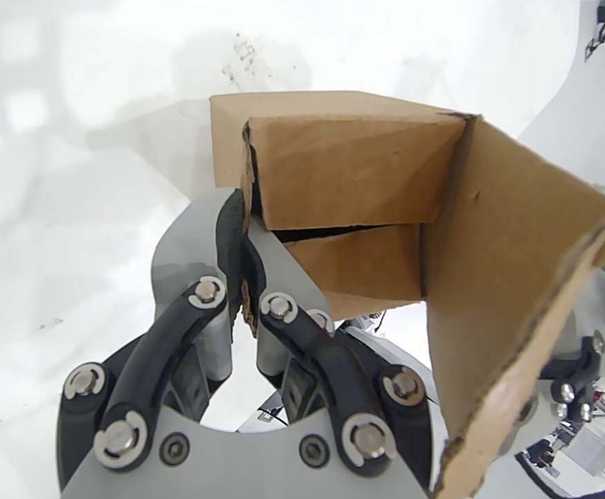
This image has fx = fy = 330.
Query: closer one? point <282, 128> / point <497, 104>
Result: Point <282, 128>
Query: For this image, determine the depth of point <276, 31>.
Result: 0.176m
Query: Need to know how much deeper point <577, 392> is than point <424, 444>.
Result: 0.095m
